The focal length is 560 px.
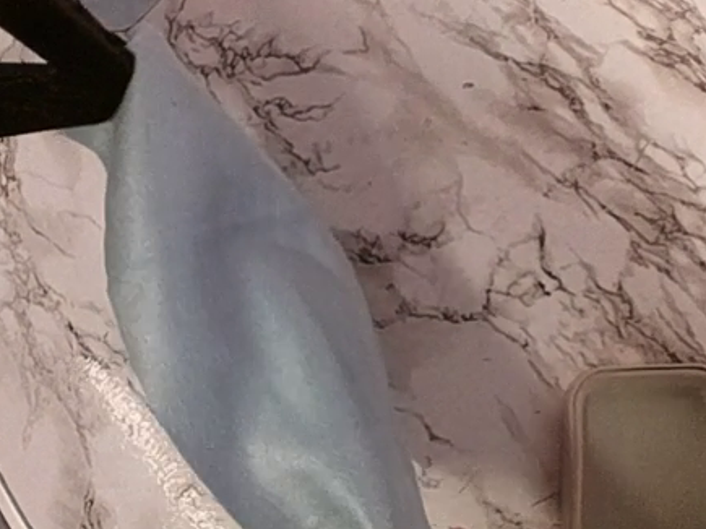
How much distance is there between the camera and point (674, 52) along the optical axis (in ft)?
0.81

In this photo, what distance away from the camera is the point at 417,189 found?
23.1cm

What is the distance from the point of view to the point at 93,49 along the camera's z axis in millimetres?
94

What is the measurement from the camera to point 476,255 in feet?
0.72

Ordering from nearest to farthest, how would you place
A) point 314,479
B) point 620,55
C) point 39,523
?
point 314,479 → point 39,523 → point 620,55

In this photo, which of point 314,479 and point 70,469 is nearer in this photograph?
point 314,479

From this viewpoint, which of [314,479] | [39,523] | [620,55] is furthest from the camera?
[620,55]

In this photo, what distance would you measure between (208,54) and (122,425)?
0.18 metres

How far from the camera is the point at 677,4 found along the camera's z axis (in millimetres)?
257

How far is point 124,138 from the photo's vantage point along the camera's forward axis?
103 mm

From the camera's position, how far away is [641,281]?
0.697 ft

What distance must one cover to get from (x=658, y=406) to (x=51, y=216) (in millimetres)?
281

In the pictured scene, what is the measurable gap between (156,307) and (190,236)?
15 mm

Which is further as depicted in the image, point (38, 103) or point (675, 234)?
point (675, 234)

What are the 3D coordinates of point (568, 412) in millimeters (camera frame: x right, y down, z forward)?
(80, 55, 193)

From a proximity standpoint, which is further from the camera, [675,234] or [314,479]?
[675,234]

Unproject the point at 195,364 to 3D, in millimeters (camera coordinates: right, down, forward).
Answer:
(-28, 18, 97)

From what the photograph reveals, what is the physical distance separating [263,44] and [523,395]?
0.659 ft

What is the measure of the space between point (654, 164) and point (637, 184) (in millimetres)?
16

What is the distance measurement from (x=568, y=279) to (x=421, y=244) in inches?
2.44

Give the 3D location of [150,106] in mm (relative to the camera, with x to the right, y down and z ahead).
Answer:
(-42, -33, 108)

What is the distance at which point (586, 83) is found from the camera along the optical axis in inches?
9.56

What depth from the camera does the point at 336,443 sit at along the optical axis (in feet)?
0.31
